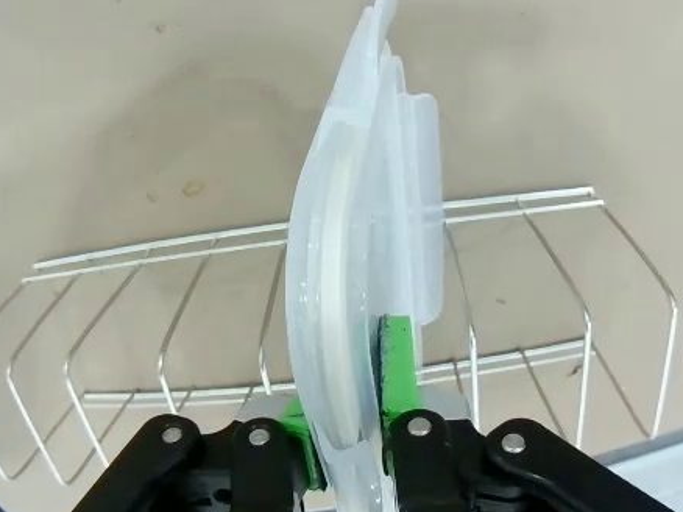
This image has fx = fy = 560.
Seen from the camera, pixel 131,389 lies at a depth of 32.0 cm.
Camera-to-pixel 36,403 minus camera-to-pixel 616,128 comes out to 8.9 cm.
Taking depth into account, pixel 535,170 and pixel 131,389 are 25.7 cm apart.
